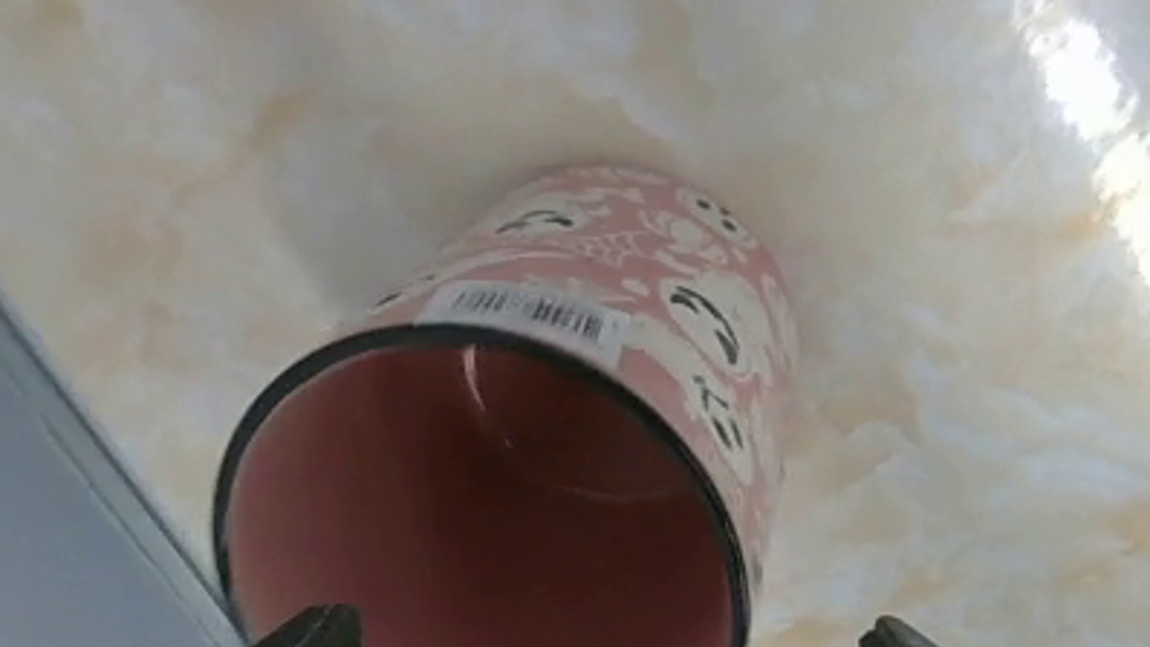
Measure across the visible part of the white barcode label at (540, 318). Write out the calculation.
True size ≈ 2.8 cm
Opposite edges: (438, 294), (623, 338)
Size in pixels = sqrt((623 - 438)^2 + (338 - 294)^2) = 190 px
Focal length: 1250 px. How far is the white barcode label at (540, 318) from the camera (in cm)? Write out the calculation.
Depth = focal length * true size / size in pixels = 1250 * 2.8 / 190 = 18.4 cm
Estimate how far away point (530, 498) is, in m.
0.30
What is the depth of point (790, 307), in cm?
28.2
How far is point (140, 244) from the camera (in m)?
0.31
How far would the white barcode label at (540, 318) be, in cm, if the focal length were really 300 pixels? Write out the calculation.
Depth = focal length * true size / size in pixels = 300 * 2.8 / 190 = 4.4 cm
